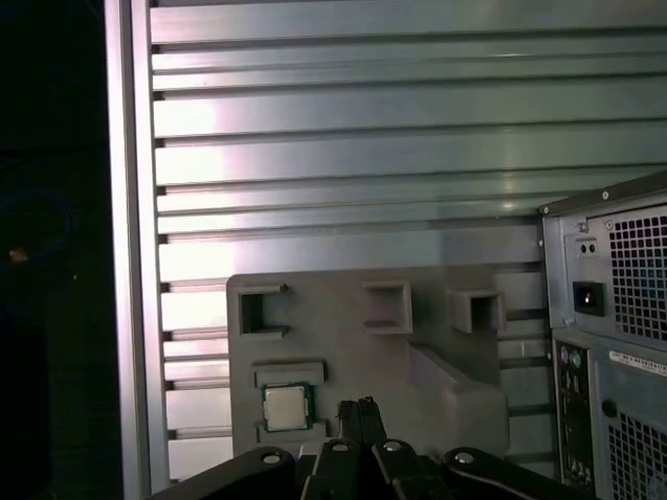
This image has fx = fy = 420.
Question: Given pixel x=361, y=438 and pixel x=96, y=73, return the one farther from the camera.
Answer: Pixel x=96, y=73

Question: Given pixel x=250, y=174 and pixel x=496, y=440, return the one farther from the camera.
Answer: Pixel x=250, y=174

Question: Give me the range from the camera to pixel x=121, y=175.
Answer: 13.4 inches

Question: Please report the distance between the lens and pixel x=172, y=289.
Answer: 13.4 inches

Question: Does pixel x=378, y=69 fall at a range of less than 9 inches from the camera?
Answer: No

